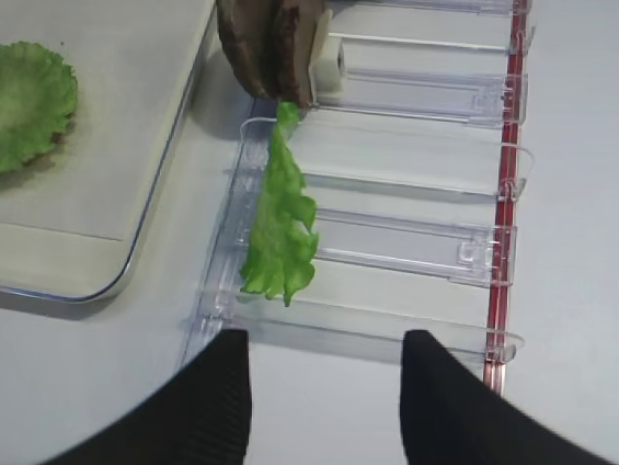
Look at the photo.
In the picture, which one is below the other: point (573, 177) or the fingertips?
the fingertips
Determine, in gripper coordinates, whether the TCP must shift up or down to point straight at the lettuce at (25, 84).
up
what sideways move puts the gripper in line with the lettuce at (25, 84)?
21.5 centimetres to the left
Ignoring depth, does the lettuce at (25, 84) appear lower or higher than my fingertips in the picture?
higher
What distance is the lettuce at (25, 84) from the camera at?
38.7 centimetres
